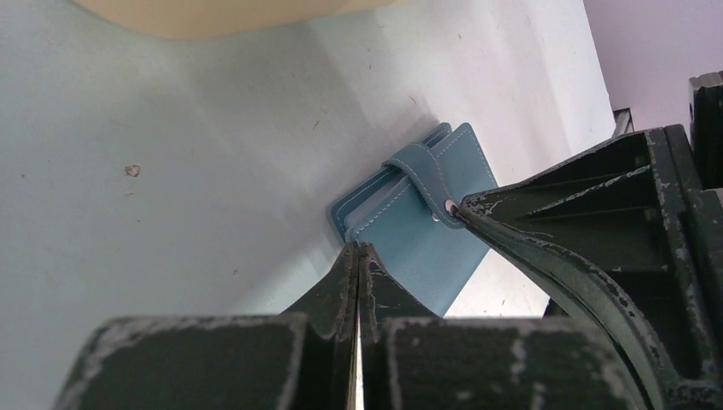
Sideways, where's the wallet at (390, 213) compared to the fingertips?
About 13 millimeters to the right, I think.
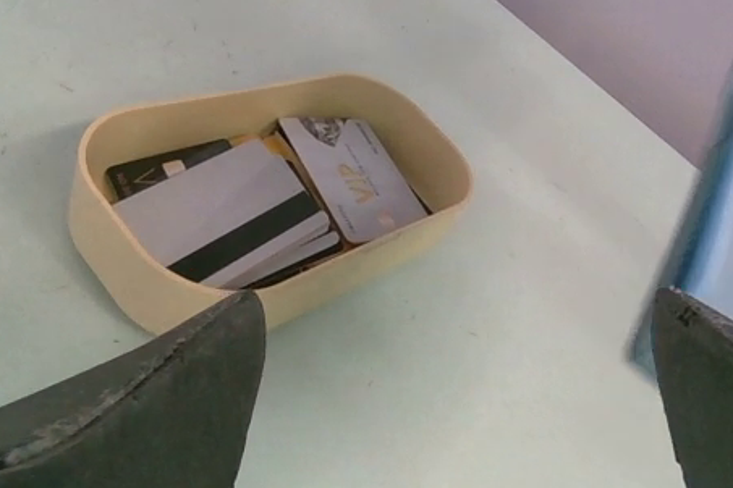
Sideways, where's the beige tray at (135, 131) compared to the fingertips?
About 135 millimeters to the left, I think.
